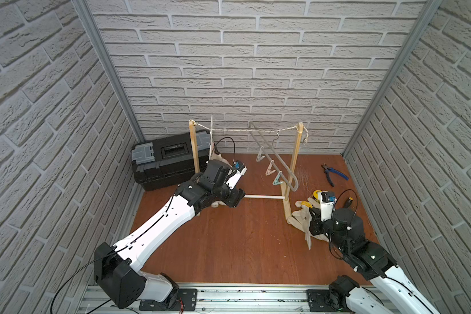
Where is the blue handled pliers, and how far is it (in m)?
(327, 170), 1.140 m
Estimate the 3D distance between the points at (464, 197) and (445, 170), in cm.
9.6
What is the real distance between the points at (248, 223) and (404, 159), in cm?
69.0
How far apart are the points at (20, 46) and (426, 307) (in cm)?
112.3
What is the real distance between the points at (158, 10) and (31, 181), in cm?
67.9
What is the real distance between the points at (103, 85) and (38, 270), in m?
0.695
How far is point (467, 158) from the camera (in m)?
0.600
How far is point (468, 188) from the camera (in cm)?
59.7
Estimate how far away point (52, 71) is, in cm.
60.7
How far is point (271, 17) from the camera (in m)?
0.746
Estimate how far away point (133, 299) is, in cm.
44.8
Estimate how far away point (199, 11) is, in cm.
73.0
